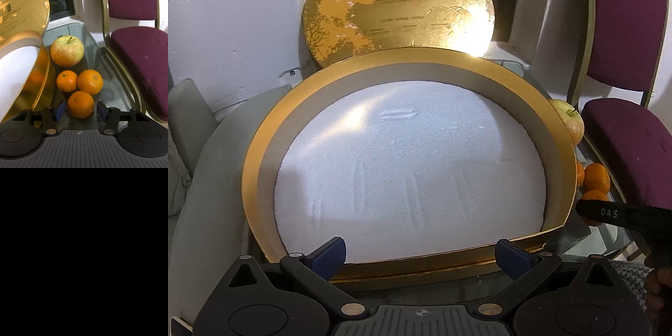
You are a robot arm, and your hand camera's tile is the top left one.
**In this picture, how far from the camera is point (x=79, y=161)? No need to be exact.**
4 cm.

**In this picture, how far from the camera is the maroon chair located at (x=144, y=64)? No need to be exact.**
22 cm.

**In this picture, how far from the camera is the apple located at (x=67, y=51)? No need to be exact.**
19 cm.

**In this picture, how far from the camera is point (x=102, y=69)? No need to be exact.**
26 cm.

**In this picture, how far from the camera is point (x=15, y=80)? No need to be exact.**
21 cm.

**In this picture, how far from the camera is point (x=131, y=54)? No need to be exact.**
24 cm.

